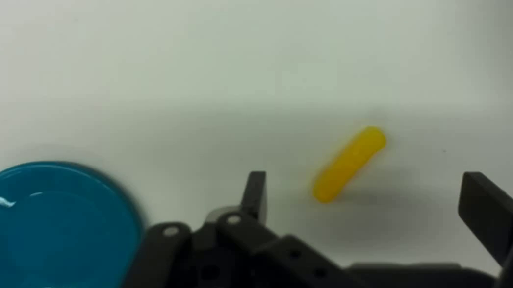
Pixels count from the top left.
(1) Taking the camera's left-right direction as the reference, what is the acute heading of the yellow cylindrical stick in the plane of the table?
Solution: about 49°
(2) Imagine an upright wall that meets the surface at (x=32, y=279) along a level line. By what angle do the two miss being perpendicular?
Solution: about 14°
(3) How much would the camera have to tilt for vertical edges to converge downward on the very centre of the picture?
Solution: about 18°
